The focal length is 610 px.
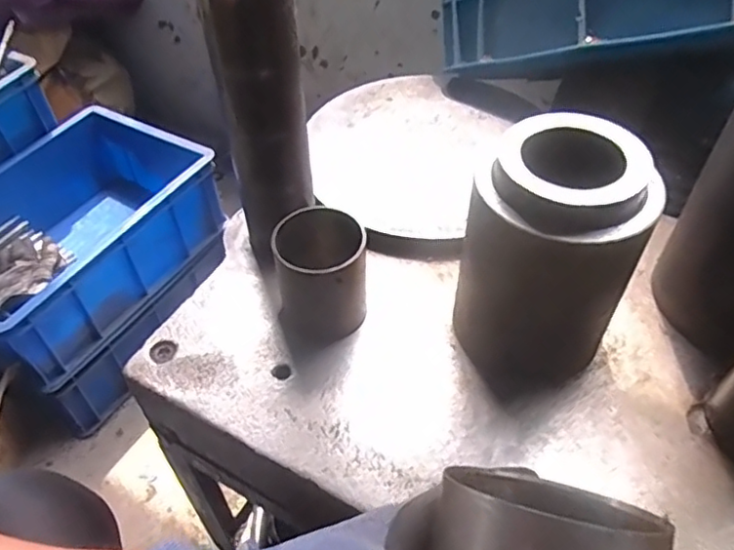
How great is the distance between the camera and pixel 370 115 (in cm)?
66.6

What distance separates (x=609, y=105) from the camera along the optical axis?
2.309 ft

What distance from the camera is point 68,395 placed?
83.5 cm

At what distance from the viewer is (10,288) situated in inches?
33.44

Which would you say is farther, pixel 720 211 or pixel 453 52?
pixel 453 52

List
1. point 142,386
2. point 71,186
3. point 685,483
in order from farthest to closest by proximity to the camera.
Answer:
point 71,186, point 142,386, point 685,483

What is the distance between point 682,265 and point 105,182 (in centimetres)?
92.5

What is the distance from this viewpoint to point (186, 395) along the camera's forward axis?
1.518ft

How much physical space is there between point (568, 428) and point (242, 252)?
1.027 ft

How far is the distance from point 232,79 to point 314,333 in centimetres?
20.3

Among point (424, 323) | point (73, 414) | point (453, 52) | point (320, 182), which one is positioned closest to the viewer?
point (424, 323)

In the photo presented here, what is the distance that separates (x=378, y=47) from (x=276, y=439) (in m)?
0.83

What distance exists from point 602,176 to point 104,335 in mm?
737

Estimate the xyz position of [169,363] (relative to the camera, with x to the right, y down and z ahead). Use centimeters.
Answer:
(-15.9, 7.1, 47.9)

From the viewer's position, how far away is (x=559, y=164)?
0.37 meters

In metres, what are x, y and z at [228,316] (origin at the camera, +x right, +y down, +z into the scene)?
(-0.119, 0.036, 0.513)

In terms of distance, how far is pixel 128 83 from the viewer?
130.6 centimetres

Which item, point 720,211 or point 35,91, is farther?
point 35,91

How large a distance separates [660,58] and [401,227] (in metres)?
0.34

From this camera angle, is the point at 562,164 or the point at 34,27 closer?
the point at 562,164

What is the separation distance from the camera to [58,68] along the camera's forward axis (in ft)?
3.83

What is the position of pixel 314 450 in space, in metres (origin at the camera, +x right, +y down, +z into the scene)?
(-0.038, 0.125, 0.430)

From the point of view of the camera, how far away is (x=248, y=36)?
0.40 m
